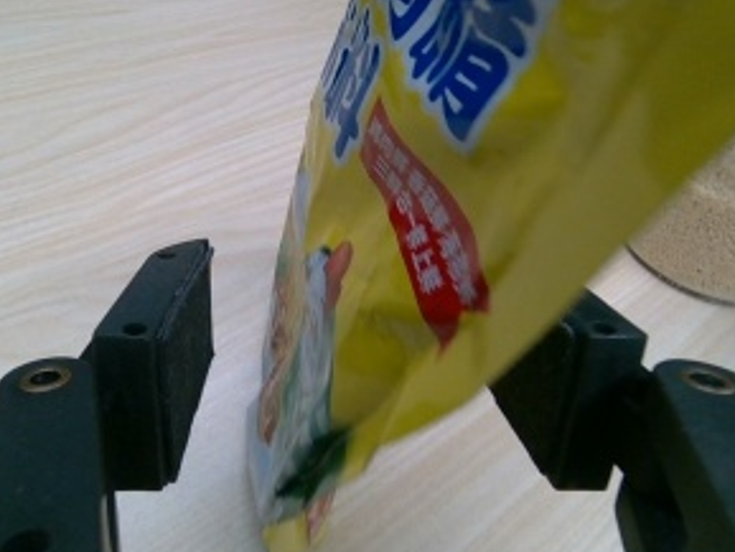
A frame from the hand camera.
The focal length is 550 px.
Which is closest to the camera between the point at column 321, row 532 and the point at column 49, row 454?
point at column 49, row 454
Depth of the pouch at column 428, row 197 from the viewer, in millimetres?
73
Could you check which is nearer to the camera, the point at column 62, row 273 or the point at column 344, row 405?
point at column 344, row 405
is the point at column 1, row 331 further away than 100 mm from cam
yes
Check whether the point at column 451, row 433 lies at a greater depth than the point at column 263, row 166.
no
